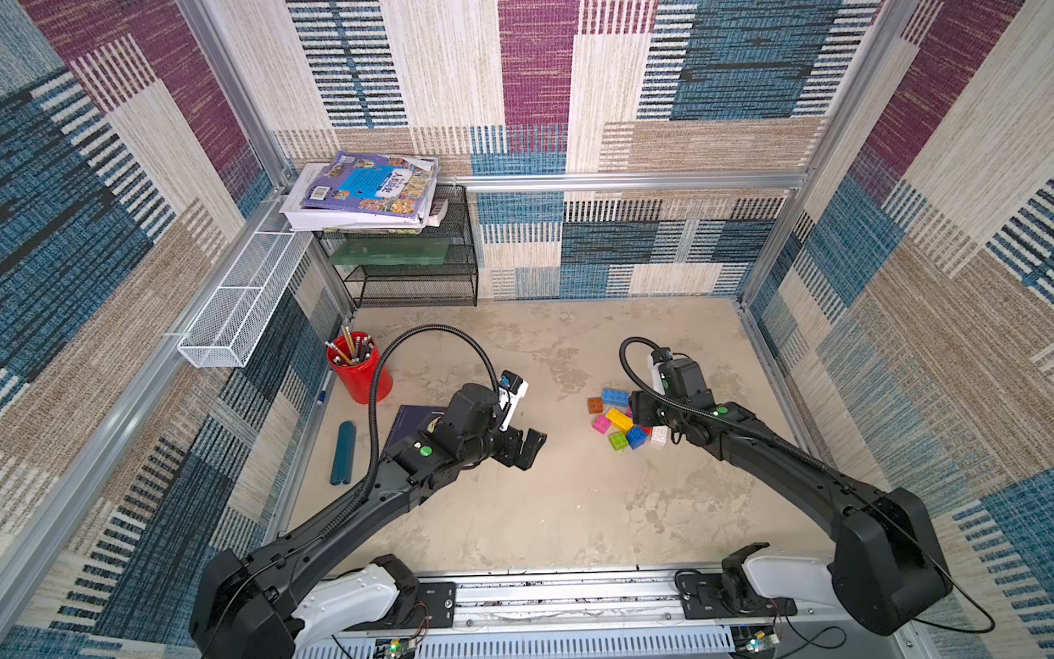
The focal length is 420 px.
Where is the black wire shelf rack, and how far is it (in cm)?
(437, 263), 96.2 cm
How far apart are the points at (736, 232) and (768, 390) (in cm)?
42.0
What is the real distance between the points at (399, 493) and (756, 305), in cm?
113.5
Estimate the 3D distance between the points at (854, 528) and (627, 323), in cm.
81.8
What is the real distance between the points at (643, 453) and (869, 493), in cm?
51.1
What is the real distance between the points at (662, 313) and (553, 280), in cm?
33.0
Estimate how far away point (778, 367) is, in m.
1.13
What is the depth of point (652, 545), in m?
0.81
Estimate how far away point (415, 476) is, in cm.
52.1
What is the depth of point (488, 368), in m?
0.66
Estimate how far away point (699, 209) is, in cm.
105.1
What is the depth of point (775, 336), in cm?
114.4
